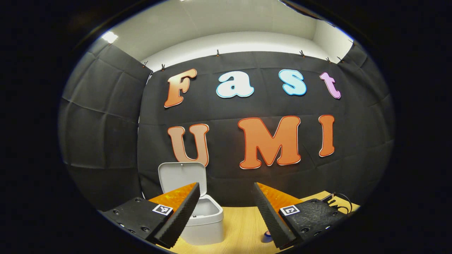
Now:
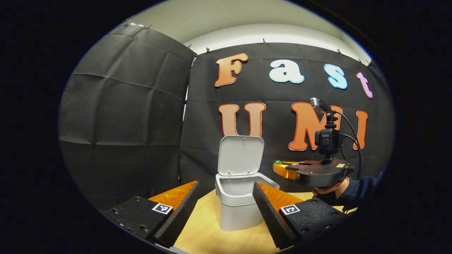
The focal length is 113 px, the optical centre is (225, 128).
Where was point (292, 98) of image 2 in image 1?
[239, 114]
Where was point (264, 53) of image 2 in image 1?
[214, 67]
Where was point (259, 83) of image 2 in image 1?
[204, 101]
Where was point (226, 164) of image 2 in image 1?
[169, 190]
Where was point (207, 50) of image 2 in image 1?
[163, 66]
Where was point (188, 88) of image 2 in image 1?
[140, 110]
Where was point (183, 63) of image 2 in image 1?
[136, 83]
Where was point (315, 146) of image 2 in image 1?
[271, 162]
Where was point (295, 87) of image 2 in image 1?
[243, 101]
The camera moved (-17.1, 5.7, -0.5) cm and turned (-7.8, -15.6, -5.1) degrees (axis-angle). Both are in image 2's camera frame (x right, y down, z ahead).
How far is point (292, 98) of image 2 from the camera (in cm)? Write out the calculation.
Same point in image 1: (239, 114)
Lens distortion: too large to triangulate
Depth ≈ 66.0 cm
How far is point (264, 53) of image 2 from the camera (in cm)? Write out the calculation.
Same point in image 1: (214, 67)
Lens distortion: too large to triangulate
Depth ≈ 76.6 cm
